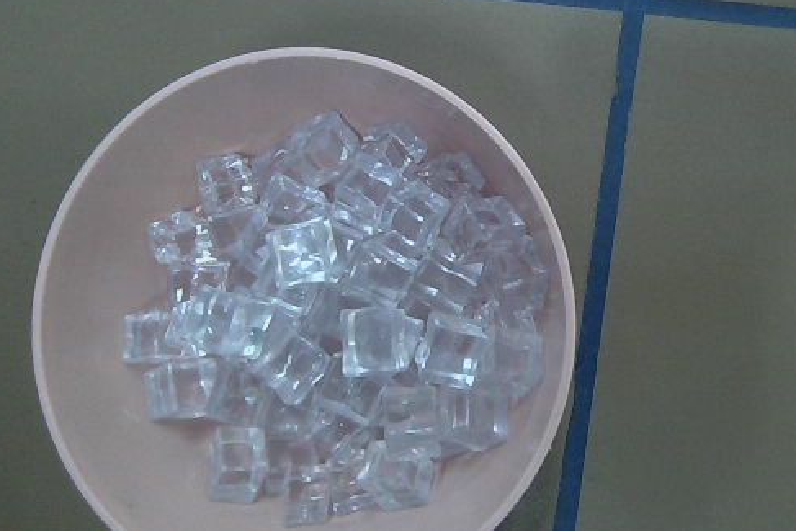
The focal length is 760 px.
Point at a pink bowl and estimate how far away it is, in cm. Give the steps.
Pixel: (138, 469)
Edge pixels: (33, 328), (574, 328)
Apparent span = 574 - 33 = 541 px
Physical span ~ 20.0 cm
Depth = focal length * physical span / apparent span = 760 * 20.0 / 541 = 28.1 cm
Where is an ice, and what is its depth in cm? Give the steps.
Pixel: (236, 451)
Edge pixels: (238, 427), (238, 502)
Apparent span = 502 - 427 = 75 px
Physical span ~ 3.1 cm
Depth = focal length * physical span / apparent span = 760 * 3.1 / 75 = 31.4 cm
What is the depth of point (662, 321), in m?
0.354
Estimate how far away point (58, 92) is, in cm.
38.8
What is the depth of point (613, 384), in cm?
35.4
